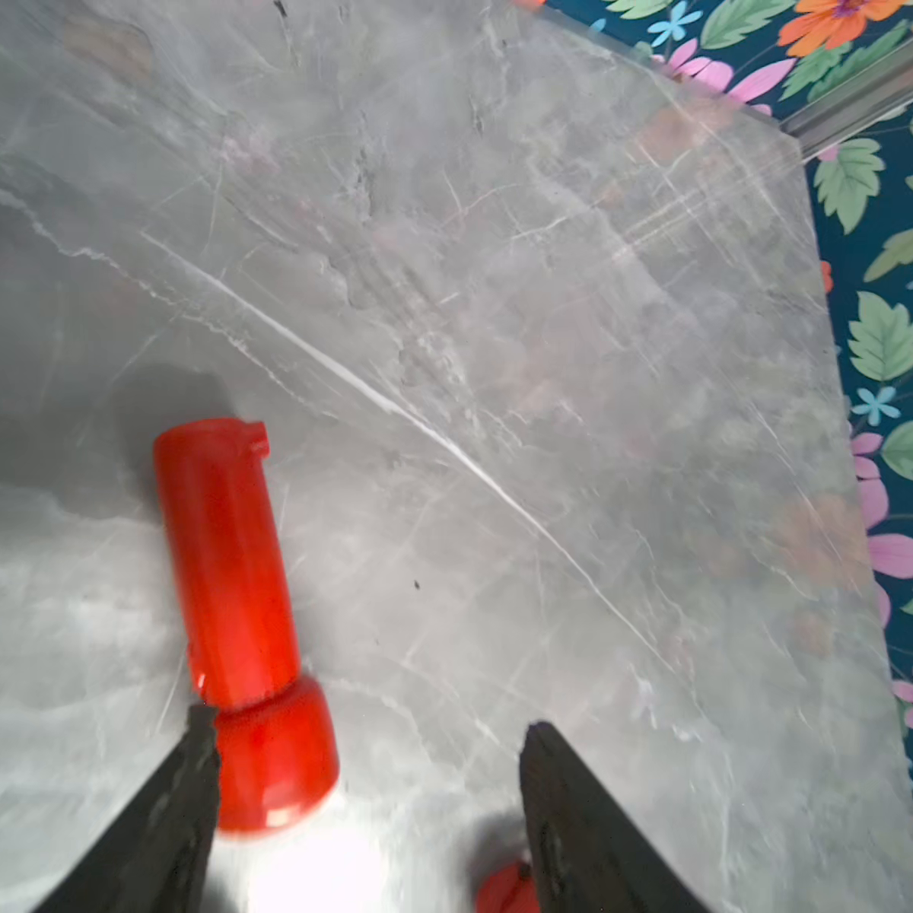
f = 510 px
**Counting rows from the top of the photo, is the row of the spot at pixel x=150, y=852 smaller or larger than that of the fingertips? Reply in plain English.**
The row number is larger for the spot at pixel x=150, y=852.

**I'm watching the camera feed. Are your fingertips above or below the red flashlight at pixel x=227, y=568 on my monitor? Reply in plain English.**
The fingertips appear below the red flashlight at pixel x=227, y=568 in the image.

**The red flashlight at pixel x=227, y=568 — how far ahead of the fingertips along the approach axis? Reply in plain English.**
About 2.6 inches.

